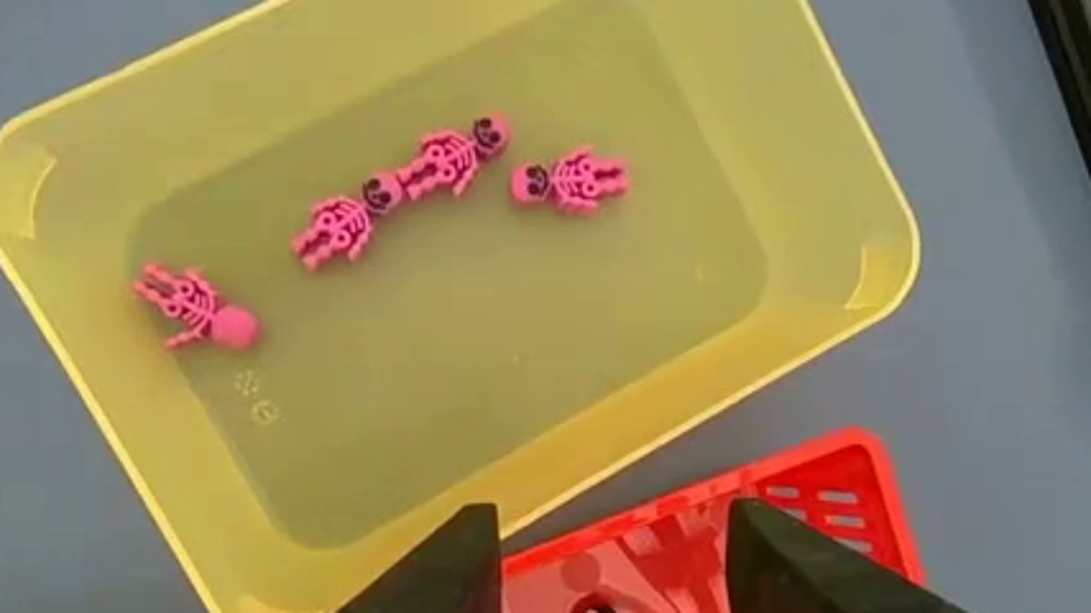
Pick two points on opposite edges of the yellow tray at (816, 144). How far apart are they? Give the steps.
Actual size ~ 18.3 cm
Edge pixels: (93, 410), (826, 43)
Apparent size = sqrt((826 - 93)**2 + (410 - 43)**2) = 820 px
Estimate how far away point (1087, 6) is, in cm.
26.1
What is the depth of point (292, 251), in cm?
23.6
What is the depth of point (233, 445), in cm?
23.7
